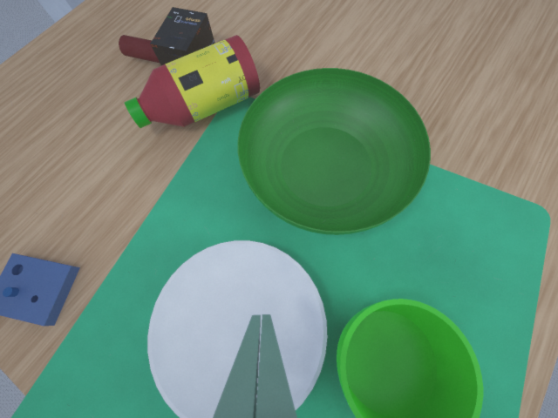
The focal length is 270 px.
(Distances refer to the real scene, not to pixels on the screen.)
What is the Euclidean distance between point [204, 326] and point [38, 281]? roughly 16.6 cm
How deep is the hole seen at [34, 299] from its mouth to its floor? roughly 0.7 cm
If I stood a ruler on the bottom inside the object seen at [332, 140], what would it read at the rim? roughly 4.7 cm
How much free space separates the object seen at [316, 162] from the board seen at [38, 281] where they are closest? roughly 19.0 cm
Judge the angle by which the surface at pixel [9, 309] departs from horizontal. roughly 0°
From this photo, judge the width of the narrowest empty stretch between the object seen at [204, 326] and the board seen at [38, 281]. roughly 10.2 cm
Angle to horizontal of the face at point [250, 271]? roughly 27°
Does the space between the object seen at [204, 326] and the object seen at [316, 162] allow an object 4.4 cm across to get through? no
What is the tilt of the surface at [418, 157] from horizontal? roughly 68°
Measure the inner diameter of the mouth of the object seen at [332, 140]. roughly 17.9 cm
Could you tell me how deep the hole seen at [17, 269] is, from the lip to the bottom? roughly 0.7 cm
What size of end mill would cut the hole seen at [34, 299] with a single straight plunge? roughly 0.7 cm
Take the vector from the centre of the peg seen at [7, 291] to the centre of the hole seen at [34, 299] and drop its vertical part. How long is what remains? roughly 2.2 cm
